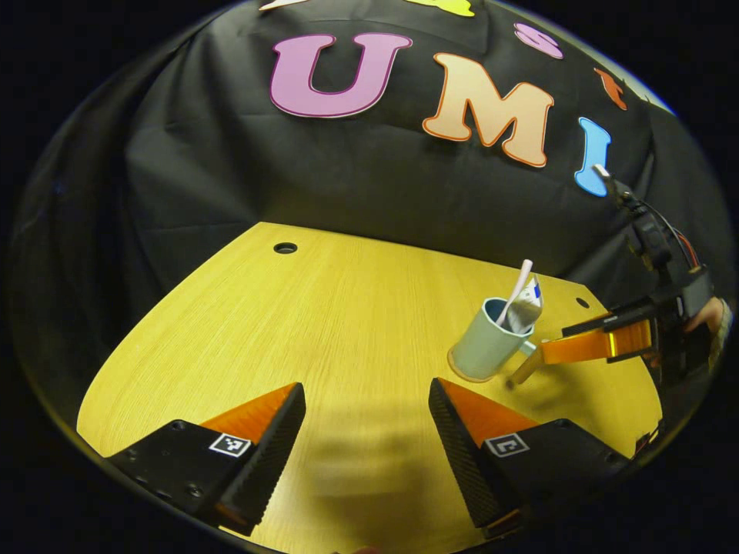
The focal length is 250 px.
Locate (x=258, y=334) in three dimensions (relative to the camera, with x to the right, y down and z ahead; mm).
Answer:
(-156, 91, 312)

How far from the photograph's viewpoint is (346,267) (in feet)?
1.666

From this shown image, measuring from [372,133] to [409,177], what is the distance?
5.72 inches

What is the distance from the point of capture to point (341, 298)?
0.415 metres

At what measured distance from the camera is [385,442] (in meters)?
0.207

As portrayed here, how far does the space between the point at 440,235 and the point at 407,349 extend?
0.397 m

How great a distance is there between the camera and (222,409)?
0.201m

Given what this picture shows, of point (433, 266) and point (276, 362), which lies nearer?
point (276, 362)

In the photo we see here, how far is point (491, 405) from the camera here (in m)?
0.103

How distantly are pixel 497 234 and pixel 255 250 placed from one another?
0.616 metres

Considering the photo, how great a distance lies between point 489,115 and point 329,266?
1.813 ft

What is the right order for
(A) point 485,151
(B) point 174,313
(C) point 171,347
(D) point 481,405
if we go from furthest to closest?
(A) point 485,151 → (B) point 174,313 → (C) point 171,347 → (D) point 481,405

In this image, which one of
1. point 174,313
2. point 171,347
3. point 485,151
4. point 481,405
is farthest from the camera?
point 485,151

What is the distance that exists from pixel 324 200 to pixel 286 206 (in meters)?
0.102

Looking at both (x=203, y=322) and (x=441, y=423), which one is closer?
(x=441, y=423)

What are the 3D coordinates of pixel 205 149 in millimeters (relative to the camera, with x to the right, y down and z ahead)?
(-432, -385, 459)

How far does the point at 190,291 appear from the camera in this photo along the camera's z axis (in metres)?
0.355

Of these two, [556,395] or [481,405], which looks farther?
[556,395]

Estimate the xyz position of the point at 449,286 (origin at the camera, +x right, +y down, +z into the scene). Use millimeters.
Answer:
(173, 23, 509)

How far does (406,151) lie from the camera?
48.6cm

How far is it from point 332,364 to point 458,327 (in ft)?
0.739

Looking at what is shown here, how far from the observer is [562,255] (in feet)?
2.025

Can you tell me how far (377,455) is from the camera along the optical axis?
0.191m
